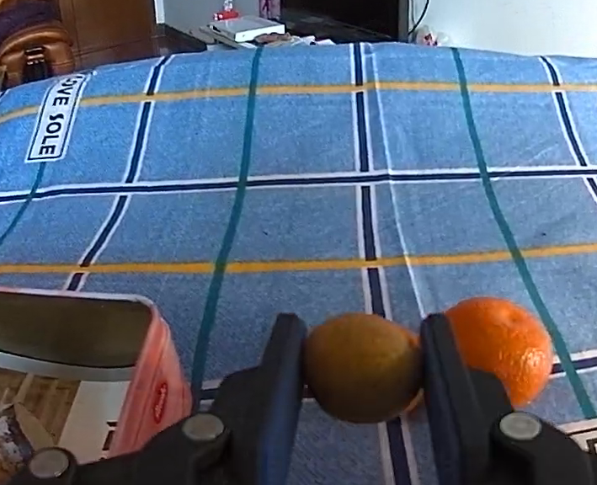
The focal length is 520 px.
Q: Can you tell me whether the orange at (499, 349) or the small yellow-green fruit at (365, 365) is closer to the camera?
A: the small yellow-green fruit
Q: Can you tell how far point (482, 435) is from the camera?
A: about 77mm
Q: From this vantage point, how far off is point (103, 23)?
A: about 3822mm
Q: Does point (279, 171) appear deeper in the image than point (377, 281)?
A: yes
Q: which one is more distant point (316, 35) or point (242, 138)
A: point (316, 35)
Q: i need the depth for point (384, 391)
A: about 105mm
